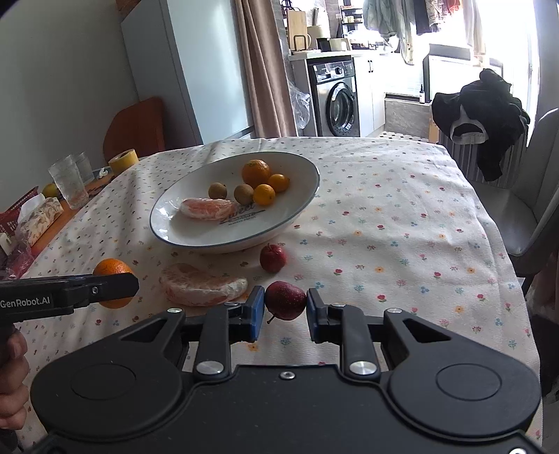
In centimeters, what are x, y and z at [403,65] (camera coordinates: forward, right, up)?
(205.0, 118.1, 166.7)

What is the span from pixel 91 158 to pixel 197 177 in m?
1.207

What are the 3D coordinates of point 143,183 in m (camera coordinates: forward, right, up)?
(0.449, -0.282, 0.092)

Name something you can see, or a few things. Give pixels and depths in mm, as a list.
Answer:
- small dark red fruit (286, 300): 123 mm
- white plate (307, 175): 302 mm
- floral tablecloth (384, 217): 265 mm

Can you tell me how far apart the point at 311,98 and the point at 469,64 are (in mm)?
1648

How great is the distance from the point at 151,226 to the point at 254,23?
1.207 m

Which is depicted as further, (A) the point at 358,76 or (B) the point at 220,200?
(A) the point at 358,76

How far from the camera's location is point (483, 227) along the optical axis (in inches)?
8.68

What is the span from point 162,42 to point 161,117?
0.365 meters

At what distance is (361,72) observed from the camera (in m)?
1.851

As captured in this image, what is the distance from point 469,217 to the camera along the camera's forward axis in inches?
9.47

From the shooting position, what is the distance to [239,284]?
21.2cm

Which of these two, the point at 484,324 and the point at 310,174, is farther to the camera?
the point at 310,174

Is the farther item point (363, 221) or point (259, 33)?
point (259, 33)

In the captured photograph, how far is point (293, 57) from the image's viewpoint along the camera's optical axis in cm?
132.7

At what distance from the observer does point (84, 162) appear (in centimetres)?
58.7

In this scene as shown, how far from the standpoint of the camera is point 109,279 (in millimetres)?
143

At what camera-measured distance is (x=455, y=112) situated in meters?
0.838
